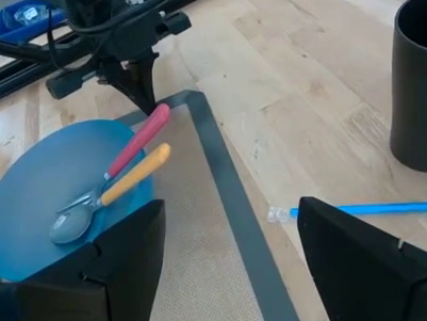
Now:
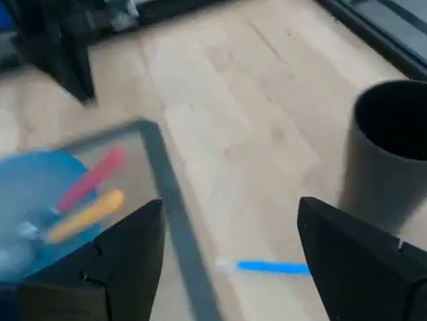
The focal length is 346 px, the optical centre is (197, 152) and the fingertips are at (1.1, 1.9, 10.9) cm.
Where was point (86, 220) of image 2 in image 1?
[135, 178]
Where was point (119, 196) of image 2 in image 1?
[166, 149]
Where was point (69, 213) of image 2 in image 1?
[119, 175]
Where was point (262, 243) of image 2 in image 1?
[311, 189]
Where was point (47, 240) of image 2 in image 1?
[101, 202]
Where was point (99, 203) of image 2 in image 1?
[147, 159]
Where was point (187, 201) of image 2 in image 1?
[231, 157]
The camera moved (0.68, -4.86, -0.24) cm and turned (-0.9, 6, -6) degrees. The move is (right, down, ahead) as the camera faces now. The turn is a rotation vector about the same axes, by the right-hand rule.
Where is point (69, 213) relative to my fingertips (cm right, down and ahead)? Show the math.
Match in image 1: (119, 175)
Lens distortion: small
With the camera's turn undone = (119, 175) rotated by (0.9, -6, 6) degrees = (78, 160)
Disparity in y = 160 - 213 = -53 px
Pixels from centre = 160 - 152 = 8 px
Depth = (focal length * move down - pixels from centre * move ahead) / disparity = (346 * (-4.86) - 8 * (-0.24)) / (-53) = (-1681.56 - (-1.92)) / (-53) = -1679.64 / (-53) = 31.7 cm
Right of the camera = (x - centre x) * depth / focal length = (69 - 197) * 31.7 / 346 = -11.7 cm
Down from the camera = (y - centre y) * depth / focal length = (213 - 152) * 31.7 / 346 = 5.6 cm
Offset = (right, down, depth) - fingertips = (-11.7, 5.6, 31.7) - (1.1, 1.9, 10.9) = (-12.8, 3.7, 20.8) cm
Between the fingers? no
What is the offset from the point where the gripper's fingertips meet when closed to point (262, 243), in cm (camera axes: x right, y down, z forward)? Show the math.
Match in image 1: (311, 189)
Lens distortion: small
With the camera's turn undone = (311, 189) rotated by (0.9, -6, 6) degrees = (268, 192)
Disparity in y = 192 - 243 = -51 px
Pixels from centre = 192 - 152 = 40 px
Depth = (focal length * move down - pixels from centre * move ahead) / disparity = (346 * (-4.86) - 40 * (-0.24)) / (-51) = (-1681.56 - (-9.6)) / (-51) = -1671.96 / (-51) = 32.8 cm
Right of the camera = (x - centre x) * depth / focal length = (262 - 197) * 32.8 / 346 = 6.2 cm
Down from the camera = (y - centre y) * depth / focal length = (243 - 152) * 32.8 / 346 = 8.6 cm
Offset = (right, down, depth) - fingertips = (6.2, 8.6, 32.8) - (1.1, 1.9, 10.9) = (5.1, 6.7, 21.9) cm
Between the fingers? no
